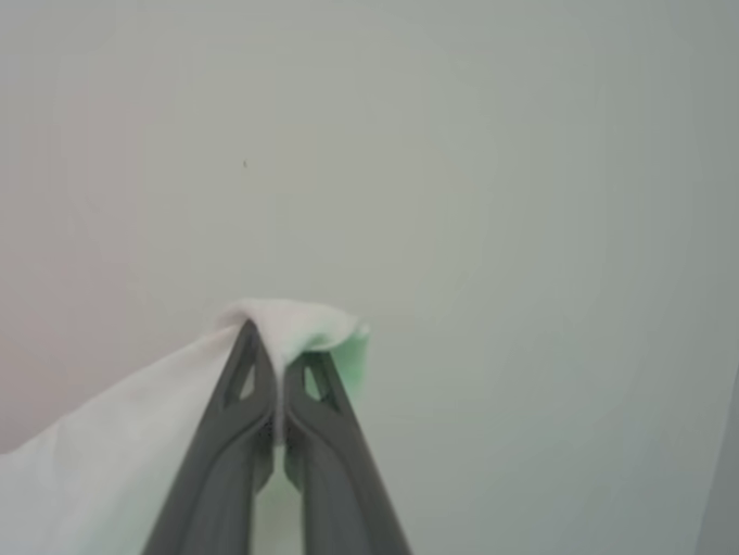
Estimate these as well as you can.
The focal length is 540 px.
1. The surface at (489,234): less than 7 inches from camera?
nope
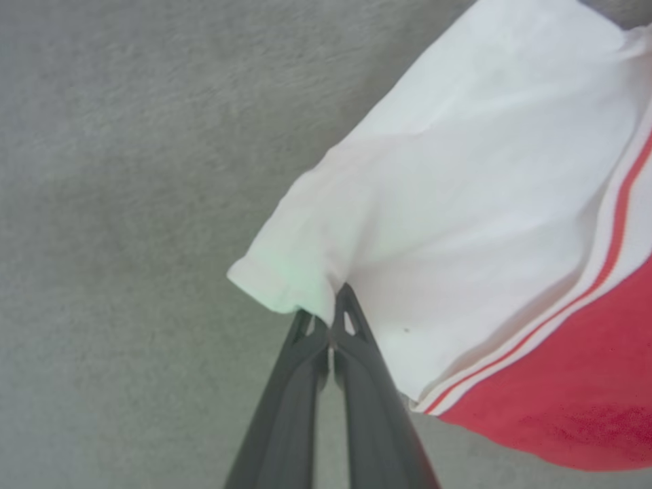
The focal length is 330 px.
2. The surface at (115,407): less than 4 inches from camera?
nope
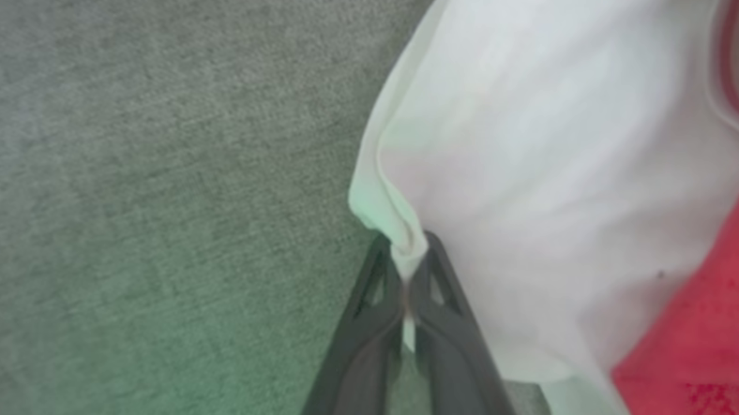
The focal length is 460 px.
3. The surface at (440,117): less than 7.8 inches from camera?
yep
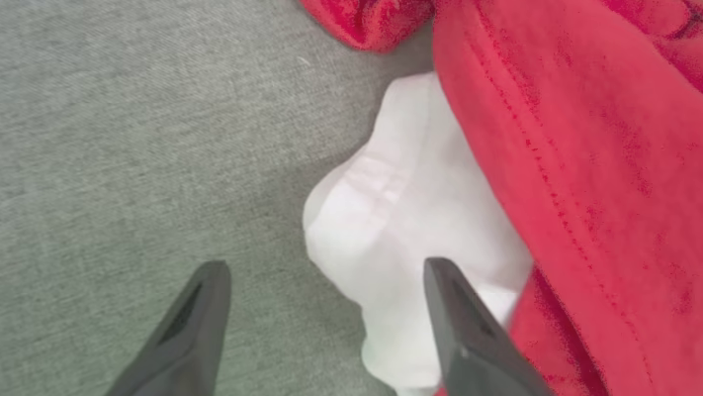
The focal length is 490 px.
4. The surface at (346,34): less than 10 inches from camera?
yep
